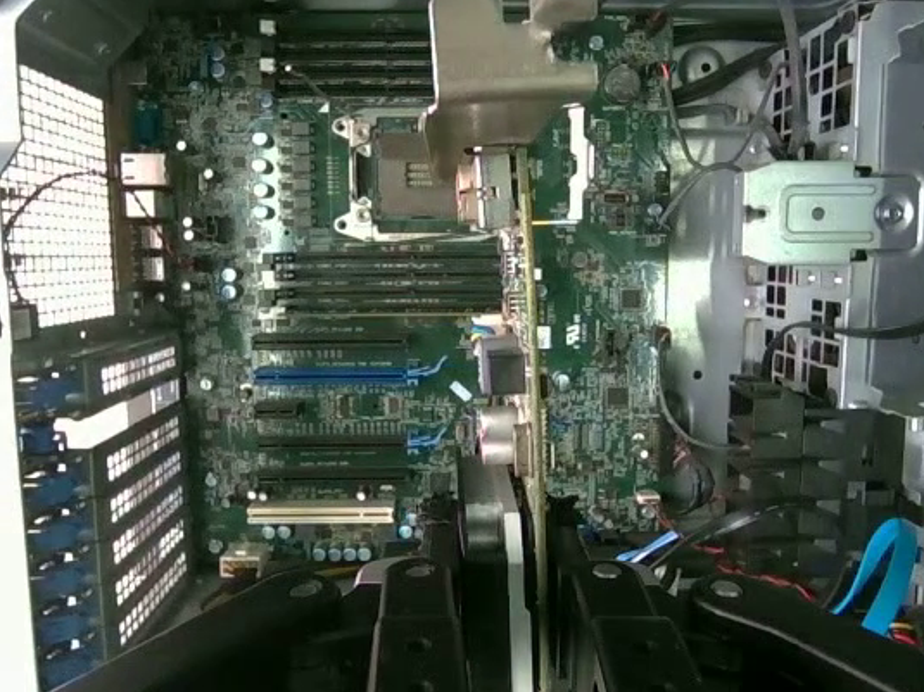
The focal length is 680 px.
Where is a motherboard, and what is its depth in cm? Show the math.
Pixel: (391, 321)
Edge pixels: (170, 290), (664, 290)
Size in pixels = 664 − 170 = 494 px
Physical size ≈ 28.7 cm
Distance from the camera = focal length × physical size ÷ size in pixels = 680 × 28.7 ÷ 494 = 39.5 cm
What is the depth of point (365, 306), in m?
0.394
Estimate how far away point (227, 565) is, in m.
0.385
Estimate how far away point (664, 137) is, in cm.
39.0
